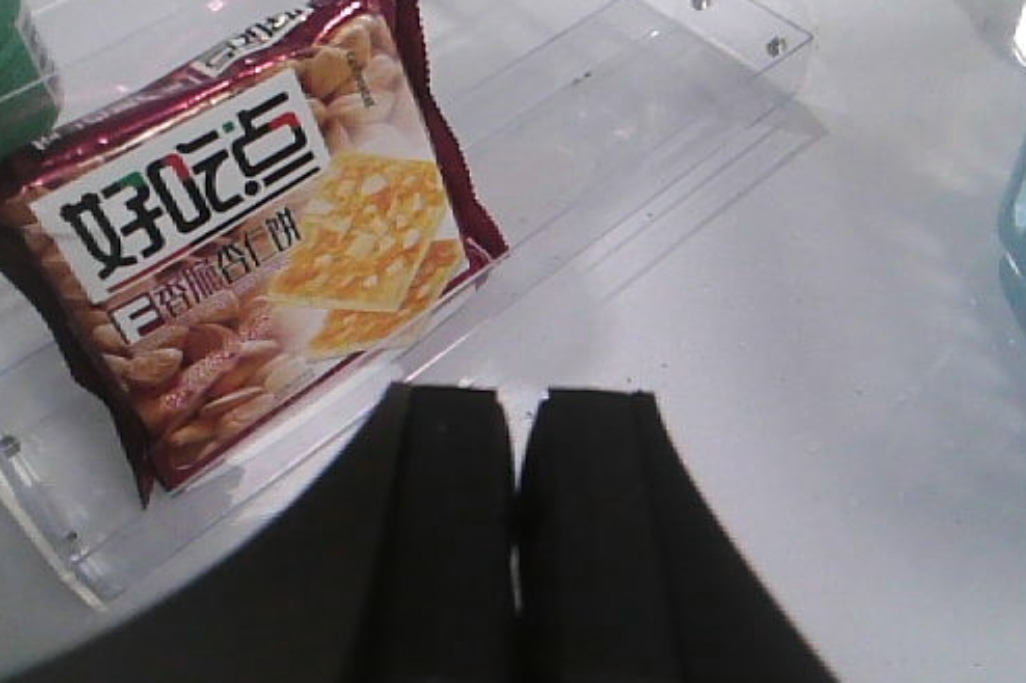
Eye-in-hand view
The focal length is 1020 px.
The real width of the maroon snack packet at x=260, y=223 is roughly 13.4 cm.
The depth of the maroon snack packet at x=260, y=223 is 30.7 cm.
